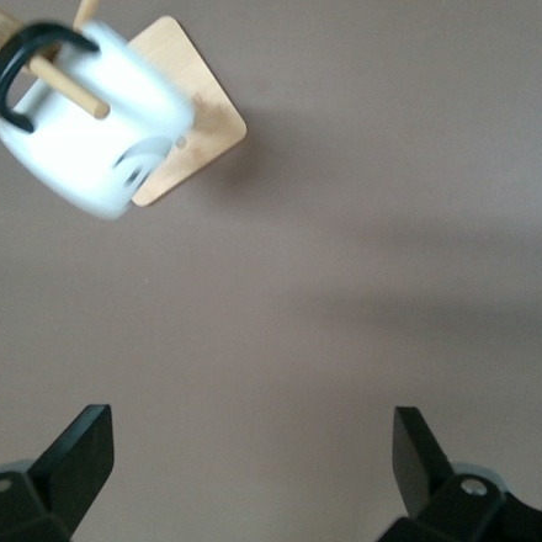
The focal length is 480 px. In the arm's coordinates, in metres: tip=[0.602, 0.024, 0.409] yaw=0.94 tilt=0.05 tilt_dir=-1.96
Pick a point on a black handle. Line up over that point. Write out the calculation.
Black handle: at (37, 36)
Where the gripper would land: (291, 268)
Offset right in the picture ~ -0.121 m
Offset up in the picture ~ 0.169 m
Picture right, in the arm's axes = (cos(yaw), sin(yaw)) = (cos(0.94), sin(0.94)) = (0.590, 0.808)
Picture up, in the arm's axes = (-sin(yaw), cos(yaw)) = (-0.808, 0.590)
Move = offset right * picture right + offset up * picture up = -0.121 * (0.590, 0.808) + 0.169 * (-0.808, 0.590) = (-0.208, 0.002) m
Target = tip + move = (0.602, 0.024) + (-0.208, 0.002) = (0.394, 0.026) m
Distance to move = sqrt((-0.208)**2 + 0.002**2) = 0.208 m
Already lined up (within 0.02 m)? 0.208 >= 0.02, so no
